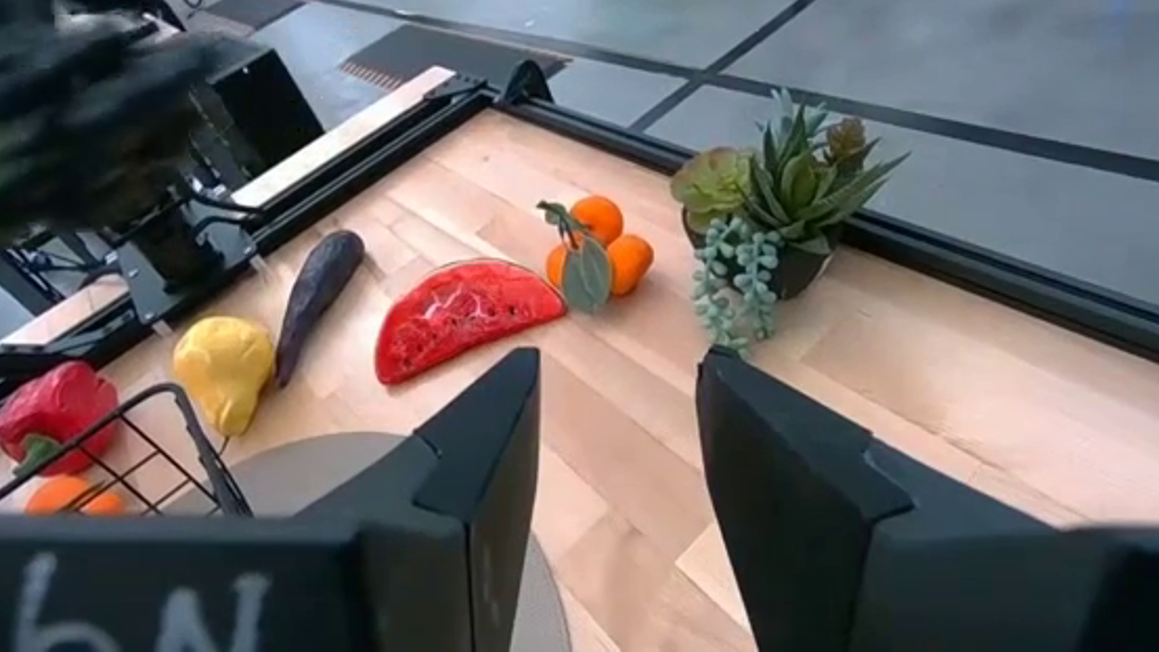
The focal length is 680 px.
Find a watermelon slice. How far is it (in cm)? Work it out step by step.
Location: (470, 313)
Edge pixels: (376, 344), (539, 276)
Size in pixels = sqrt((539 - 376)**2 + (344 - 276)**2) = 177 px
True size ~ 13.6 cm
Distance = focal length * true size / size in pixels = 680 * 13.6 / 177 = 52.2 cm
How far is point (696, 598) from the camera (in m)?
0.336
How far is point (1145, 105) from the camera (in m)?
1.702
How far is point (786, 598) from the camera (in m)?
0.076
